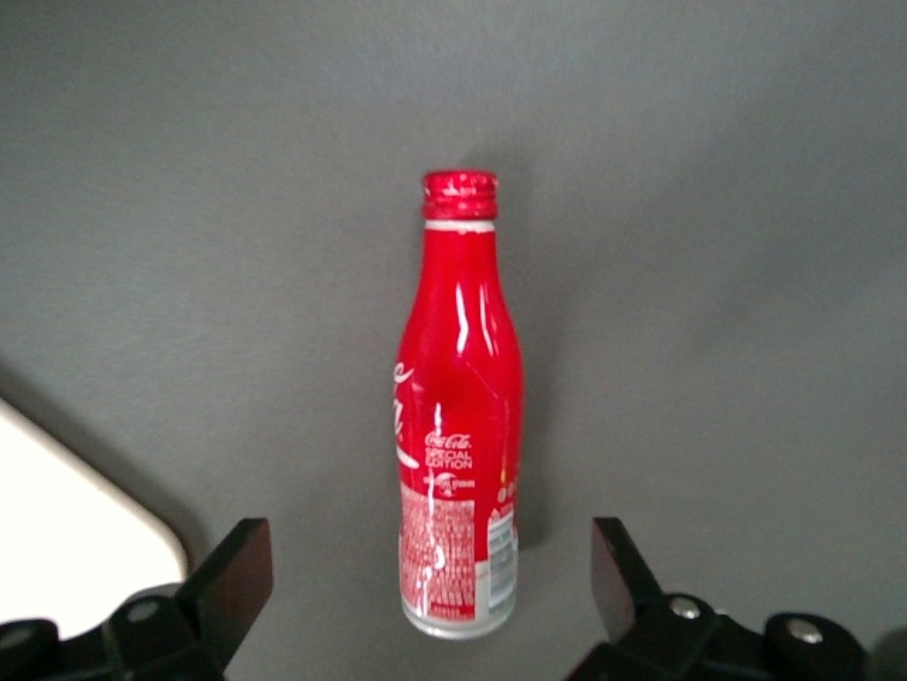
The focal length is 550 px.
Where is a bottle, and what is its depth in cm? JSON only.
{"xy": [458, 372], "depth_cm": 18.0}
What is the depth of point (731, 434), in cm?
25.8
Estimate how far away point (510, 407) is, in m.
0.191
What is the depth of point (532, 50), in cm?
21.7
